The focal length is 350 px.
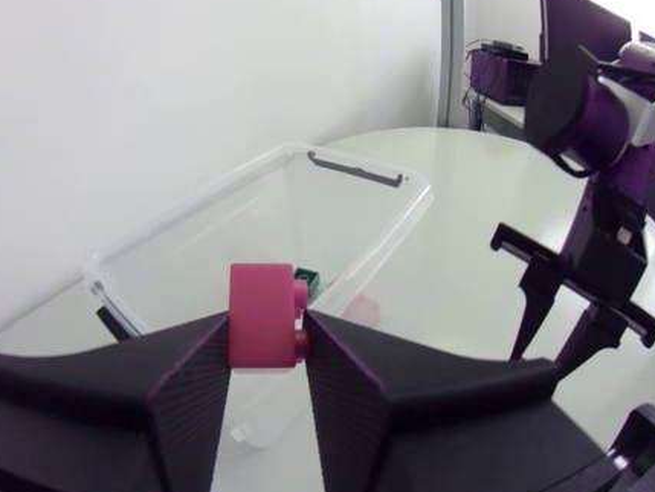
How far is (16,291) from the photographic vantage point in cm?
37.2

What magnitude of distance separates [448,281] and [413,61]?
3.379 feet

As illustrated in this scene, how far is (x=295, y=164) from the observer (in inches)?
15.84

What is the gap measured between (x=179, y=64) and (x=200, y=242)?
35.4 centimetres

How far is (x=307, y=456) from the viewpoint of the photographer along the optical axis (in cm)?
28.4

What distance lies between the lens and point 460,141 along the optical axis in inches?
34.85

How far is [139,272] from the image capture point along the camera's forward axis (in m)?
0.273

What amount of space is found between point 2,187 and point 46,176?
7.3 cm

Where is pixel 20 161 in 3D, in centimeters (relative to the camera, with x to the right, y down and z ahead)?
(-41.6, -11.4, 32.5)

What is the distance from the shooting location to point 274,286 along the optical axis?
0.103 meters

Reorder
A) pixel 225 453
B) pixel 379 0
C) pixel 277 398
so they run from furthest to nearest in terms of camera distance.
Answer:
pixel 379 0, pixel 277 398, pixel 225 453

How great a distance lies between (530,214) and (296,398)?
54.7 centimetres

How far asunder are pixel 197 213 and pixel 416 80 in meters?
1.202

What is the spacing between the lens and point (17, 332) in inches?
14.09

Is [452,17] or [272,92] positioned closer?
[272,92]

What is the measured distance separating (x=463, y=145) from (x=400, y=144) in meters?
0.178

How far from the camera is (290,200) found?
0.424 metres

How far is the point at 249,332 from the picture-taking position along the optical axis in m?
0.097

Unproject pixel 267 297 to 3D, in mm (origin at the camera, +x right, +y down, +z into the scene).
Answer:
(-17, 15, 101)

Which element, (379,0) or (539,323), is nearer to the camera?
(539,323)

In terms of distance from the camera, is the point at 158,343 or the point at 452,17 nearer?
the point at 158,343

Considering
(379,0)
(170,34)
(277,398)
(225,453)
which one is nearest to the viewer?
(225,453)

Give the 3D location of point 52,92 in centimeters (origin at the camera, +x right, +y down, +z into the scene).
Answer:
(-36.9, -21.1, 32.8)
